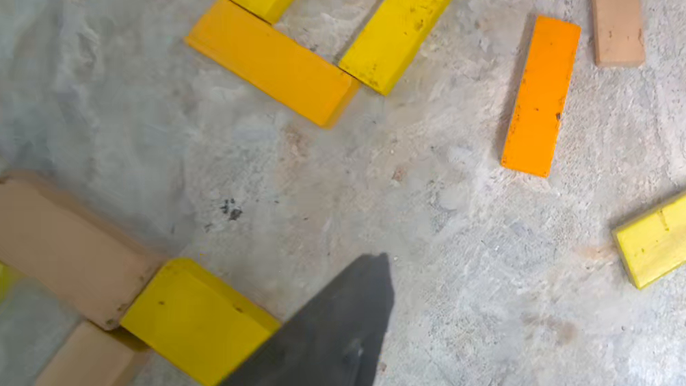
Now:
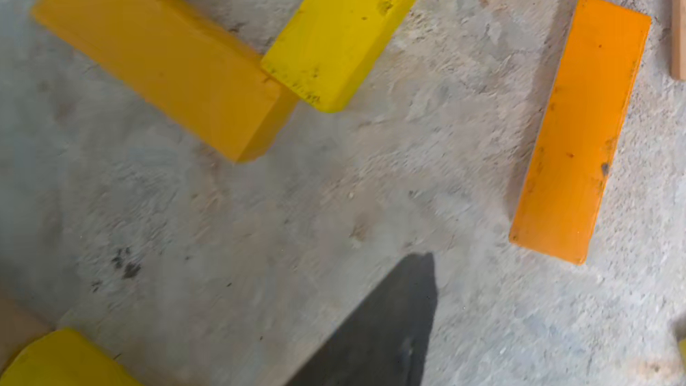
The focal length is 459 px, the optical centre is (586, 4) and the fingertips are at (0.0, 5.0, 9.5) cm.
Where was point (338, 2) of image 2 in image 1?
[389, 24]
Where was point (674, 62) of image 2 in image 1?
[596, 54]
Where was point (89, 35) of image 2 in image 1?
[226, 51]
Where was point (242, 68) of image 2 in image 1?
[326, 67]
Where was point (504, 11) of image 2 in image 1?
[490, 30]
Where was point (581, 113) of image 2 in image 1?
[542, 84]
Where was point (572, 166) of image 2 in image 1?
[538, 116]
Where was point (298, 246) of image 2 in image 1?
[355, 188]
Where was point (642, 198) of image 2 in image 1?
[582, 141]
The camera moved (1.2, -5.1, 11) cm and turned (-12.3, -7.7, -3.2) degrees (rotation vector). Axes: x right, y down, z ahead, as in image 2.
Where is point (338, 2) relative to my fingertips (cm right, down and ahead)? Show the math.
In image 1: (389, 24)
Lens distortion: small
With the camera's turn undone = (389, 24) rotated by (12.3, 7.7, 3.2) degrees = (458, -83)
Parallax in x = 458 − 338 = 120 px
Pixels from centre = 458 − 586 = -128 px
Depth = (focal length × move right − pixels from centre × move ahead) / parallax = (459 × 1.2 − (-128) × 11) / 120 = (550.8 − (-1408)) / 120 = 1958.8 / 120 = 16.3 cm
Right of the camera = (x − centre x) × depth / focal length = (338 − 586) × 16.3 / 459 = -8.8 cm
Down from the camera = (y − centre y) × depth / focal length = (2 − 4) × 16.3 / 459 = -0.1 cm
From the fingertips = (right, down, depth) − fingertips = (-8.8, -0.1, 16.3) − (0.0, 5.0, 9.5) = (-8.8, -5.1, 6.8) cm
Would closing now pinch that exact spot? no
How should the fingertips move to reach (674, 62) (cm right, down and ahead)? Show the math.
In image 1: (596, 54)
Lens distortion: small
With the camera's turn undone = (596, 54) rotated by (12.3, 7.7, 3.2) degrees = (658, -43)
Parallax in y = -43 − 62 = -105 px
Pixels from centre = -43 − 4 = -47 px
Depth = (focal length × move down − pixels from centre × move ahead) / parallax = (459 × (-5.1) − (-47) × 11) / (-105) = (-2340.9 − (-517)) / (-105) = -1823.9 / (-105) = 17.4 cm
Right of the camera ≈ 3.3 cm
Down from the camera ≈ 2.0 cm
From the fingertips = (right, down, depth) − fingertips = (3.3, 2.0, 17.4) − (0.0, 5.0, 9.5) = (3.3, -3.0, 7.9) cm
Would closing now pinch that exact spot? no
